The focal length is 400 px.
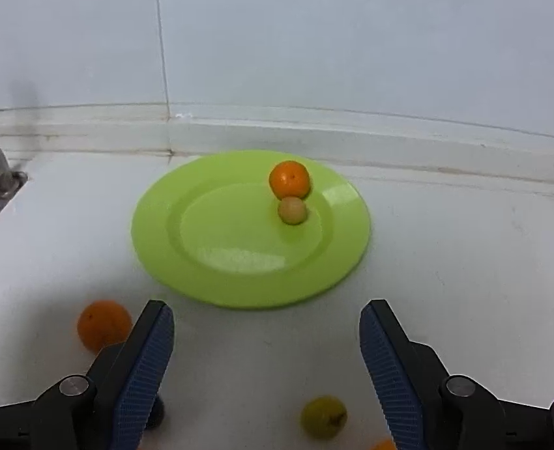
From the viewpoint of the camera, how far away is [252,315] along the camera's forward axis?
301 mm

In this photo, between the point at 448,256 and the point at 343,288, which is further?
the point at 448,256

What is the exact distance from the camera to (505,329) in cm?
28.6

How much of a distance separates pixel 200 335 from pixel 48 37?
1.312ft

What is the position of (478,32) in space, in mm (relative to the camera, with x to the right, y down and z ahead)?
(222, -205, 361)

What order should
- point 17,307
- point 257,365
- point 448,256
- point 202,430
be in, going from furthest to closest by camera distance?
point 448,256, point 17,307, point 257,365, point 202,430

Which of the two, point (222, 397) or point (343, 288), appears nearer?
point (222, 397)

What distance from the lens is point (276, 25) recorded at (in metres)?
0.383

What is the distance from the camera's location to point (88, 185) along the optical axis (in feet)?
1.398

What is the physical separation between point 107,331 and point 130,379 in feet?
0.633

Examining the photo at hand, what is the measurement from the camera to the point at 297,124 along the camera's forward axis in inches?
17.71

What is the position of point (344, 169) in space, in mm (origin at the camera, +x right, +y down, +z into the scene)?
(78, -64, 458)

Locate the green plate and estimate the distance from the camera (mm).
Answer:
(196, 254), 342 mm

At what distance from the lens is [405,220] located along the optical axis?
39.1cm

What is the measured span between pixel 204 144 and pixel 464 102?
0.313 metres

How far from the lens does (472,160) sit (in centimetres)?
44.7

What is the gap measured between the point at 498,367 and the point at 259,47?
1.247 ft

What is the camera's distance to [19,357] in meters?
0.253
